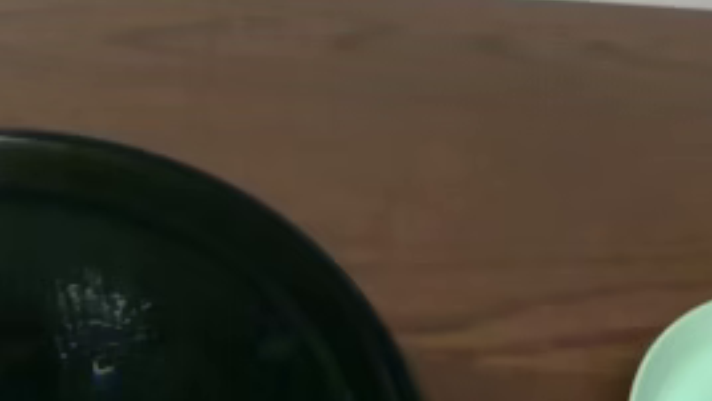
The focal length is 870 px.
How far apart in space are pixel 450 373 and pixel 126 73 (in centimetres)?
26.4

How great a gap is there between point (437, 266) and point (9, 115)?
235 millimetres

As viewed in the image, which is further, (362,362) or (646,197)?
(646,197)

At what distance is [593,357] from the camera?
342 mm

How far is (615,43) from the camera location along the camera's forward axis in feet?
1.86

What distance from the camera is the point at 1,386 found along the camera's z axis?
11.84 inches

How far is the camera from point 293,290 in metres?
0.34

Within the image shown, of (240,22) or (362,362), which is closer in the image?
(362,362)

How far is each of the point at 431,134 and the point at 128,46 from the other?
193mm

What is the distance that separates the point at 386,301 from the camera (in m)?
0.36

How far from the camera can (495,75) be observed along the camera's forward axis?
0.52 m

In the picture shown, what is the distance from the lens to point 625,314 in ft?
1.19

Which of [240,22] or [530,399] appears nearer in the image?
[530,399]

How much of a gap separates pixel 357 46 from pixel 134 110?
151 millimetres

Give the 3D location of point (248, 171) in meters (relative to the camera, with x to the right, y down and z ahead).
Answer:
(-0.052, -0.015, 0.419)

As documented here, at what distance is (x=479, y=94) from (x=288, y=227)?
0.19 m

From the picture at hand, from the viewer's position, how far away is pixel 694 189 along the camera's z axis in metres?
0.44

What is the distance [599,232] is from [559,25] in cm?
22.6

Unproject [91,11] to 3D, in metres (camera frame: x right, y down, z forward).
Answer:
(-0.171, -0.122, 0.543)

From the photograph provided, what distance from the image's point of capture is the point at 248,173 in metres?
0.42

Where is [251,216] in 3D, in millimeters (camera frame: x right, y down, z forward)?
(-44, 6, 360)
